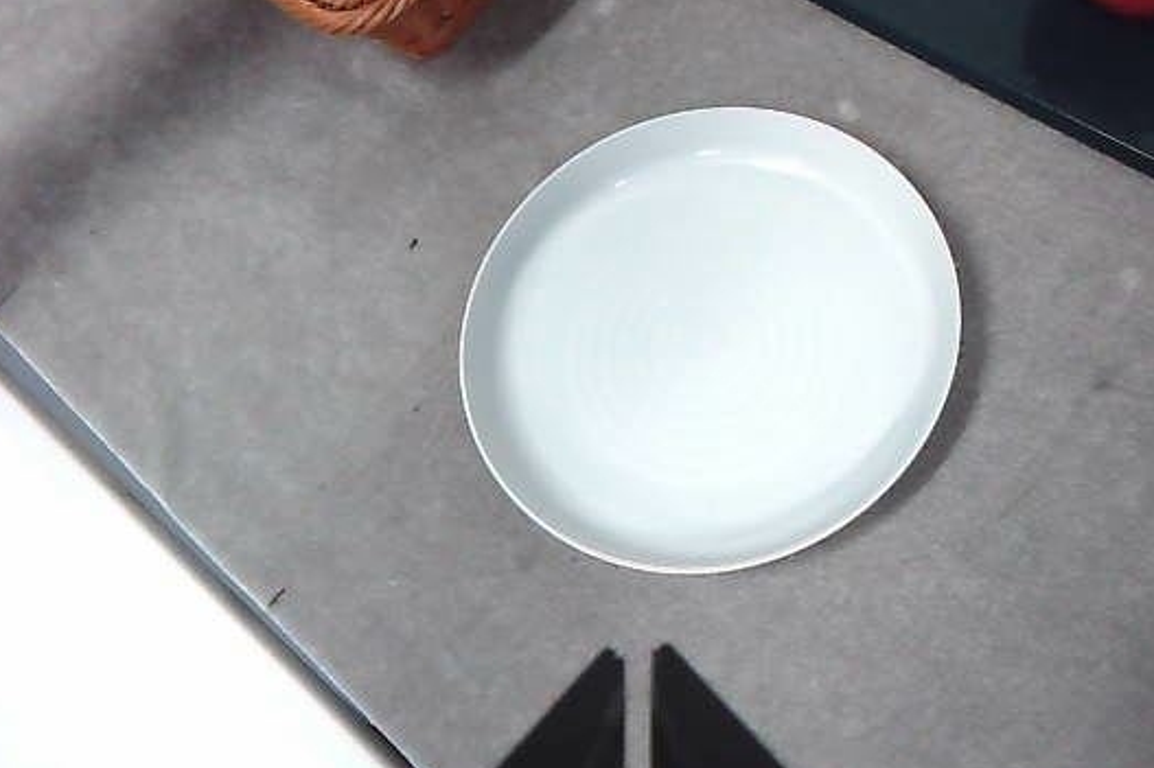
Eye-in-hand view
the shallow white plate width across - 18 centimeters.
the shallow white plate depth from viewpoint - 38 centimeters.
